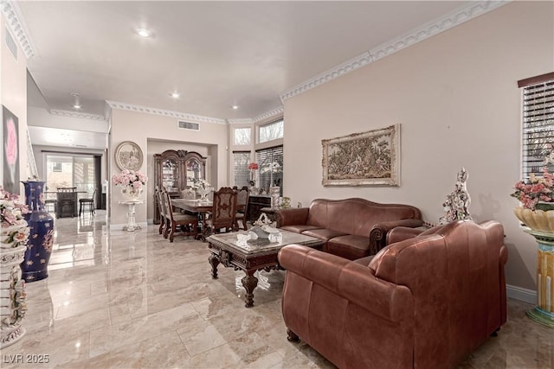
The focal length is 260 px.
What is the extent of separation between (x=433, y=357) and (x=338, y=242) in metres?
1.93

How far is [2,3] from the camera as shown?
275cm

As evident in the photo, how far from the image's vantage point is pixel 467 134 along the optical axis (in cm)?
294

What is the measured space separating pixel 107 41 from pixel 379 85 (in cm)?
392

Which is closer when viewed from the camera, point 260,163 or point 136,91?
point 136,91

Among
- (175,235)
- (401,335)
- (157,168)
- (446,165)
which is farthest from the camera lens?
(157,168)

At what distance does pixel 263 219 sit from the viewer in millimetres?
3188

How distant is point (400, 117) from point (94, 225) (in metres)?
8.19

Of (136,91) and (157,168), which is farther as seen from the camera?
(157,168)

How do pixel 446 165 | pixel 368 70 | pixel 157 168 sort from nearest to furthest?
pixel 446 165, pixel 368 70, pixel 157 168

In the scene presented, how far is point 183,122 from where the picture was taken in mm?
7336

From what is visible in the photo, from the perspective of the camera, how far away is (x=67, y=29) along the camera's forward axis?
3.34m

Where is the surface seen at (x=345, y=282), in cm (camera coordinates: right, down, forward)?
(37, 52, 138)

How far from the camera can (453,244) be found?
1443mm

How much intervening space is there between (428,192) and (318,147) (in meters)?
2.11

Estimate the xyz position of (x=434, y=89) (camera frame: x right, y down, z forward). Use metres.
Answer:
(1.97, -1.19, 3.23)

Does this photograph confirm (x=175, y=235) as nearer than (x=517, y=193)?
No

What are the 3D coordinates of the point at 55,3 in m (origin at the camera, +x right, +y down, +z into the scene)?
(-2.46, -2.01, 2.88)

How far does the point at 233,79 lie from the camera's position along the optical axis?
4945 millimetres

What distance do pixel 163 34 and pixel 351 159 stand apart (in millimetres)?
3250

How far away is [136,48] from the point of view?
3.80 metres

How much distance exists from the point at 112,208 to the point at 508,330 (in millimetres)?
7258

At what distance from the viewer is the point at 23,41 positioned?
3.47 m
